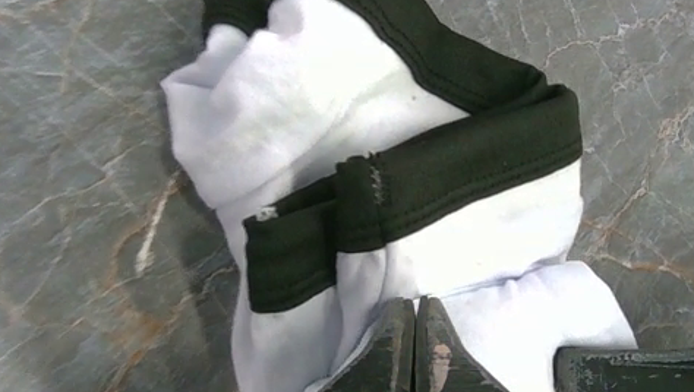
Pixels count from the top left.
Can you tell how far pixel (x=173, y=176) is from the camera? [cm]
I'd say 15cm.

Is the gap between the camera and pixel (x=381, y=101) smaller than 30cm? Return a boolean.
true

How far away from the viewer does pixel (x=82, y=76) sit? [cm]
Pixel (x=82, y=76) sits about 15cm away.

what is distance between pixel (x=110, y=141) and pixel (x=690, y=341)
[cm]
Around 19cm, point to point.

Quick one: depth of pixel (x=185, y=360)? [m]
It's about 0.15m away.

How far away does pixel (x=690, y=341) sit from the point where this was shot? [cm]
It's about 21cm away.

